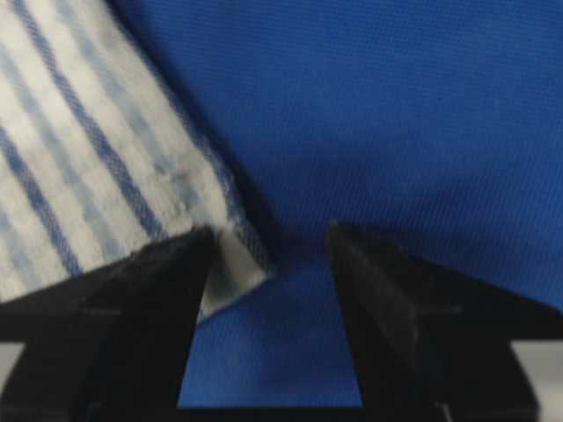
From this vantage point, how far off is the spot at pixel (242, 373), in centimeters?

About 17.3 cm

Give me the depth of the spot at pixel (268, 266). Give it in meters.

About 0.169 m

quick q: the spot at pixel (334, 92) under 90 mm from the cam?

No

